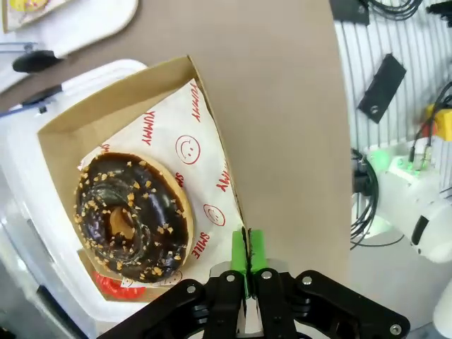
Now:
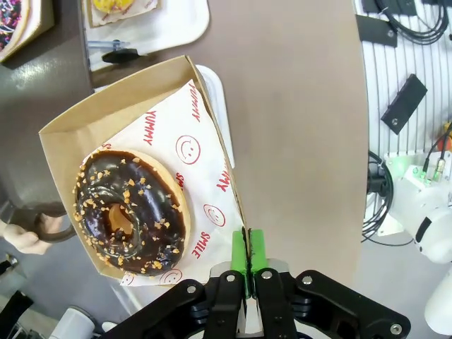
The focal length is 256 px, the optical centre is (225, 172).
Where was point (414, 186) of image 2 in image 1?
[402, 179]
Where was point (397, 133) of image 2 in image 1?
[378, 122]
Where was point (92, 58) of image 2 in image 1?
[10, 69]
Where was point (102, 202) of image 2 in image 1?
moved
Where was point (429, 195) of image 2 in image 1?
[421, 189]
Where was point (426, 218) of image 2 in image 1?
[421, 217]
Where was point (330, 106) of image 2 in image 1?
[301, 97]
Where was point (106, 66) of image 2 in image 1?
[24, 77]
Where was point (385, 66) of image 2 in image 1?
[358, 47]
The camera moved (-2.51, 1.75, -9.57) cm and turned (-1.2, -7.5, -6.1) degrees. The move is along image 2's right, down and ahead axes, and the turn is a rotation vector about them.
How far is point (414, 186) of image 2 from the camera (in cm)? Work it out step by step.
Match in image 1: (402, 179)
Lens distortion: too large to triangulate
Estimated depth ≈ 49.7 cm
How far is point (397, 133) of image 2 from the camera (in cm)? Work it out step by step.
Match in image 1: (378, 122)
Lens distortion: too large to triangulate
Estimated depth ≈ 51.6 cm
